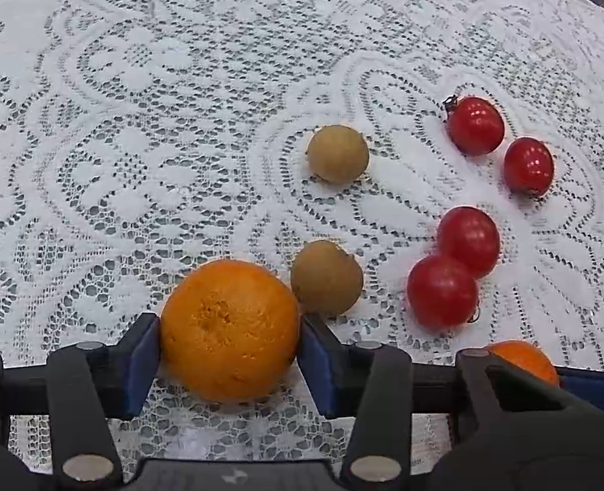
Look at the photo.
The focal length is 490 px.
Q: Is the large orange @ 230,329 less than 10 cm from the camera? (yes/no)
A: No
Q: The spot at 108,25 or the spot at 107,139: which one is farther away from the camera?
A: The spot at 108,25
Q: How far would I have to move to get from the large orange @ 230,329 to the spot at 584,216 in a straight line?
A: 24 cm
Q: How far does the camera sit from the spot at 285,8?
A: 29 cm
Q: What is the distance between the camera and the spot at 471,102?
A: 25 cm
Q: Distance of the spot at 293,125 relative to the spot at 96,256?
A: 12 cm
Q: The spot at 96,256 or the spot at 293,125, which one's closer?
A: The spot at 96,256
Q: I want to know how far the spot at 584,216 is from the camera.
A: 27 cm
